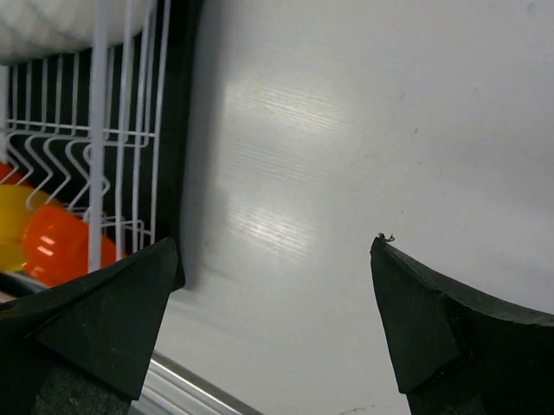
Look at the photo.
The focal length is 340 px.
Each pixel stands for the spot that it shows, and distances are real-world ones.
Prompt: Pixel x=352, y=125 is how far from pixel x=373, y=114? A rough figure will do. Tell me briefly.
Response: Roughly 1 inch.

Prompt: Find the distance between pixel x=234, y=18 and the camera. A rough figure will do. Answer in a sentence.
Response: I'd estimate 15 inches.

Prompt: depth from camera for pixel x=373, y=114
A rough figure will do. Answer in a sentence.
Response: It's roughly 13 inches from the lens.

